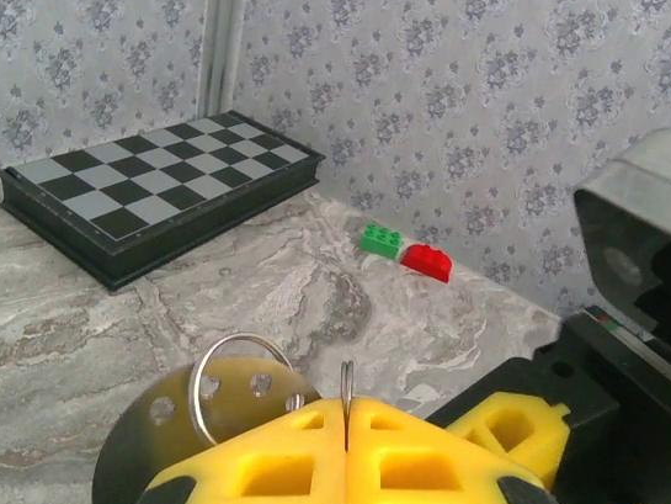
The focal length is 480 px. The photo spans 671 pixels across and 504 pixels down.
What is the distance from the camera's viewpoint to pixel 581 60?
21.46 inches

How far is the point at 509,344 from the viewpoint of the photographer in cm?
53.4

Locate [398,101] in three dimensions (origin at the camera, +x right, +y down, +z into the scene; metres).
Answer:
(0.088, -0.210, 0.673)

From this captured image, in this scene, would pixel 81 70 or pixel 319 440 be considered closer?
pixel 319 440

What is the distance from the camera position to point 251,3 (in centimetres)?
72.2

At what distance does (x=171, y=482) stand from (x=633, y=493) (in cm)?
13.2

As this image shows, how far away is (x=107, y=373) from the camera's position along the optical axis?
1.256 ft

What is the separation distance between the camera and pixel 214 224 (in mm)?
544

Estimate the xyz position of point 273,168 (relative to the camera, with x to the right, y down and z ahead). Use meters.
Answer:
(-0.081, -0.110, 0.633)

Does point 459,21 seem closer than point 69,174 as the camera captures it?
No

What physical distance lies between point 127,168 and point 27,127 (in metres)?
0.15

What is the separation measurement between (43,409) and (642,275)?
38.4cm

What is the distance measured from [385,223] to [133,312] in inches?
16.59

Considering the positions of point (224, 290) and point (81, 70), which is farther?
point (81, 70)

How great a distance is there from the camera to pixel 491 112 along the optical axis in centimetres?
61.7

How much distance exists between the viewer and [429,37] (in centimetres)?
61.9

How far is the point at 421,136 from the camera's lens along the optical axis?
2.220 ft

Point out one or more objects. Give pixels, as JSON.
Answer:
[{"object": "keyring", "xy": [345, 380]}]
